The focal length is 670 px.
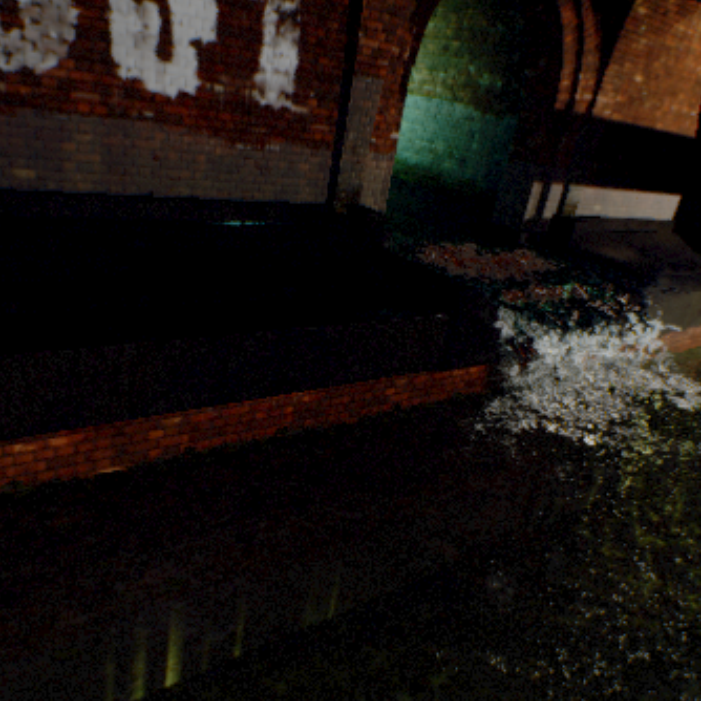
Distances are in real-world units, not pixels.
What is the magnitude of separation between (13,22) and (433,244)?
25.2 feet

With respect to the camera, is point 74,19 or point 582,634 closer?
point 74,19

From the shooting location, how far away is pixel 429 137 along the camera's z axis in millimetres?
14237

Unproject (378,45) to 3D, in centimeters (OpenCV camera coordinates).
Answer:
(34, -355, 835)

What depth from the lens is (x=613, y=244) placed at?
12892 mm

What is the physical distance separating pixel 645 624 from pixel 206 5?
1095cm

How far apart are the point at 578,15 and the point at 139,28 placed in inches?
269

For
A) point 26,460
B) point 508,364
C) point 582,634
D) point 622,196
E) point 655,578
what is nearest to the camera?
point 26,460

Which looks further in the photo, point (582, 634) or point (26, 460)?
point (582, 634)

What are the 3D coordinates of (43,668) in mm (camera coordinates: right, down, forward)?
(-2920, 3045, 6119)

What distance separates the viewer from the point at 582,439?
11328 millimetres

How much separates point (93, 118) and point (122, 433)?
10.6ft

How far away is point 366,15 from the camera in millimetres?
8068

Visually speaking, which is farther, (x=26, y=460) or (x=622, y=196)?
(x=622, y=196)

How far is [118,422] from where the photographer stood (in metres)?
5.69

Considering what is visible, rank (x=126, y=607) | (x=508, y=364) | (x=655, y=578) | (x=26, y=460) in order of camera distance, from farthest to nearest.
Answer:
(x=655, y=578) > (x=508, y=364) > (x=126, y=607) > (x=26, y=460)

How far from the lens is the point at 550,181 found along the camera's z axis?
11.6 meters

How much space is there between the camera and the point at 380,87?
8.62 metres

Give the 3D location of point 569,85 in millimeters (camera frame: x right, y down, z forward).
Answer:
(3492, -4133, 11131)

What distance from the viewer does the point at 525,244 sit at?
11.9m

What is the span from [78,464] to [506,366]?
5616 mm

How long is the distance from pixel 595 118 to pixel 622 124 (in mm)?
1243

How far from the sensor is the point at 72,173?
694 centimetres
